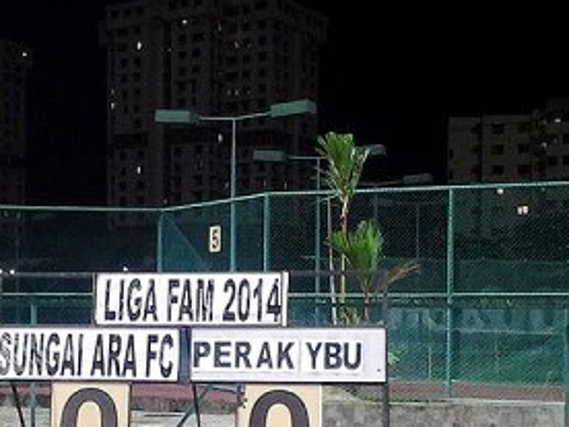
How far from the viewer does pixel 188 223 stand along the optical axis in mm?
22543

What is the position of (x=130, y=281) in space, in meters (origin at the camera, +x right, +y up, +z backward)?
(-1.53, -0.68, -12.63)

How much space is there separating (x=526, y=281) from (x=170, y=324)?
9329 mm

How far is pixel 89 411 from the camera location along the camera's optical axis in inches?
492

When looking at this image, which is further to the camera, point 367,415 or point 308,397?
point 367,415

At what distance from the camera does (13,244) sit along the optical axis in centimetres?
2791

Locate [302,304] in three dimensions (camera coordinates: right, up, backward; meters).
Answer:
(0.27, -1.38, -19.38)

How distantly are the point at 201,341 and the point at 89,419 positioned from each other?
4.56 feet

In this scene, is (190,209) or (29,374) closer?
(29,374)

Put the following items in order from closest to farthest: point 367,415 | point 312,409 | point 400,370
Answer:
point 312,409
point 367,415
point 400,370

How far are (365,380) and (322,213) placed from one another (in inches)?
418

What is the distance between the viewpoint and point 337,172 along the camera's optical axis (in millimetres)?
18753

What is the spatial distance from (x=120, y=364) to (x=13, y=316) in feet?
41.5

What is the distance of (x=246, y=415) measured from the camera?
12.1m

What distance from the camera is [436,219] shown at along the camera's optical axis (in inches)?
818

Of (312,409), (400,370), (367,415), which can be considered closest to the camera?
(312,409)

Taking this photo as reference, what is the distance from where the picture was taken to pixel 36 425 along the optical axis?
1734cm

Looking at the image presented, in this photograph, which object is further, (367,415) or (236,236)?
(236,236)

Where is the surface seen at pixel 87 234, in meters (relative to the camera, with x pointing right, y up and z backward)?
(-4.65, -0.48, -29.84)

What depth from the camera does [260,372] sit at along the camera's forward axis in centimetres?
1219

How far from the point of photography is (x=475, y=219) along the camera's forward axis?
20417 mm

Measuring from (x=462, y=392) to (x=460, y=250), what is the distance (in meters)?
2.25

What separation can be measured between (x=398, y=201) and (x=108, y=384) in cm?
975
